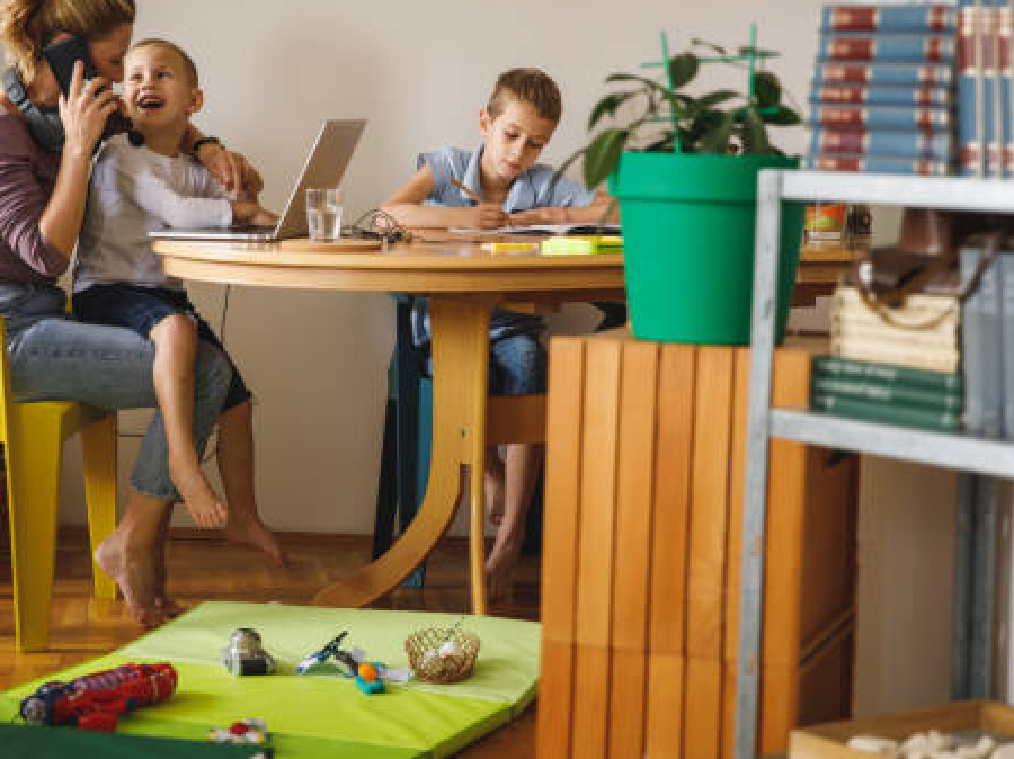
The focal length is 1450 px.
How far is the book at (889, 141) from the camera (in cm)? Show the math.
Edges: (810, 141), (952, 146)
Actual size ≈ 15.1 cm
Apparent size = √((952 − 810)² + (146 − 141)²) = 142 px
Distance from the camera = focal length × actual size / apparent size = 1450 × 15.1 / 142 = 154.2 cm
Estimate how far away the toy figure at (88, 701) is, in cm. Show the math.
Edges: (20, 718), (178, 681)
Actual size ≈ 25.6 cm
Apparent size = √((178 − 20)² + (718 − 681)²) = 162 px
Distance from the camera = focal length × actual size / apparent size = 1450 × 25.6 / 162 = 229.1 cm
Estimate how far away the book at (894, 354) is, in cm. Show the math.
Edges: (830, 349), (959, 363)
Actual size ≈ 14.2 cm
Apparent size = √((959 − 830)² + (363 − 349)²) = 130 px
Distance from the camera = focal length × actual size / apparent size = 1450 × 14.2 / 130 = 158.4 cm
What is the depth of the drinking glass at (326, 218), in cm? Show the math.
Edges: (323, 188), (323, 242)
Actual size ≈ 10.4 cm
Apparent size = 242 − 188 = 54 px
Distance from the camera = focal length × actual size / apparent size = 1450 × 10.4 / 54 = 279.3 cm
